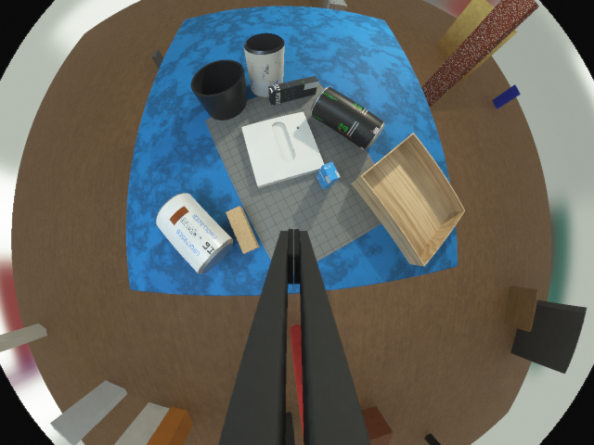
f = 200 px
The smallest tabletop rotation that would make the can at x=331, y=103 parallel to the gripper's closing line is 34 degrees.
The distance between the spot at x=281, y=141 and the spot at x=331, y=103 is 10.9 centimetres.
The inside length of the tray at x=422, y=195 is 18.6 centimetres.
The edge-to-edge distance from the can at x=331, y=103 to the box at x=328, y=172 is 7.0 centimetres.
